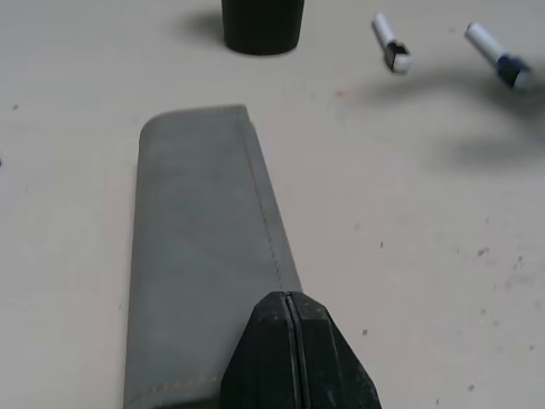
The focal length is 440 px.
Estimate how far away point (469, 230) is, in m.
0.200
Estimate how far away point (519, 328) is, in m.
0.162
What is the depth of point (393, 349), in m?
0.157
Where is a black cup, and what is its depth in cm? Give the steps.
Pixel: (261, 15)
Endpoints: (223, 21), (301, 21)
Size in the image = 301 - 223 = 78 px
Physical size ≈ 6.0 cm
Depth = focal length · physical size / size in the image = 440 · 6.0 / 78 = 33.8 cm
